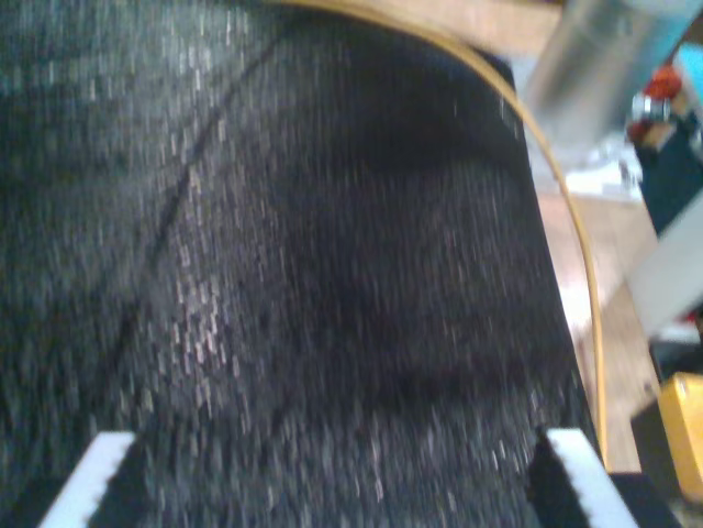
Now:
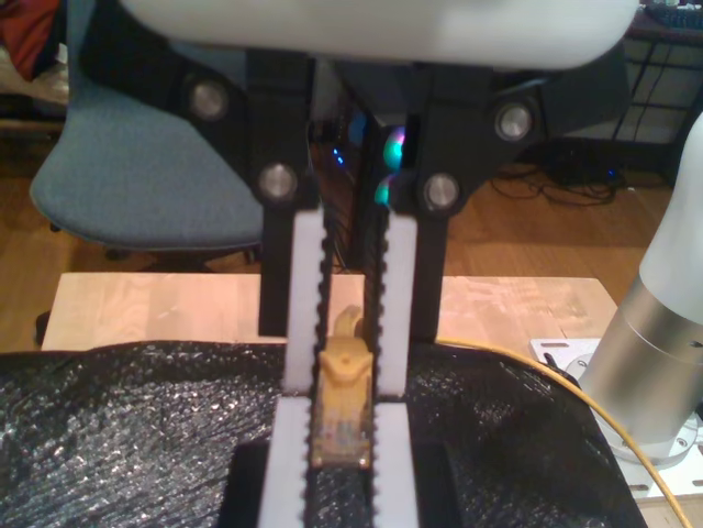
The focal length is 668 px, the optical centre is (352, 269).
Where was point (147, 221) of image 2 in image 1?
out of view
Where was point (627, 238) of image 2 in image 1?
hidden
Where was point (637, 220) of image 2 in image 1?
hidden
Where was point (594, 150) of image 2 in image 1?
out of view
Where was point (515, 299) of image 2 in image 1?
[486, 25]
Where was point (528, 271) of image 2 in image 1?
hidden
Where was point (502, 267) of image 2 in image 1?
hidden
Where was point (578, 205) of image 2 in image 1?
hidden
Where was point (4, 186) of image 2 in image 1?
out of view
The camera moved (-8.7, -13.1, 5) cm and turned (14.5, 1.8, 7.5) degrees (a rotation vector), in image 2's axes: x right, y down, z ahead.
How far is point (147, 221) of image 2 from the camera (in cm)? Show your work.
In image 1: out of view, so can't triangulate
Depth by eye ≈ 125.8 cm
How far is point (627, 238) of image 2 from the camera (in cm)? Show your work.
In image 1: hidden, so can't triangulate
Depth by eye ≈ 240.4 cm
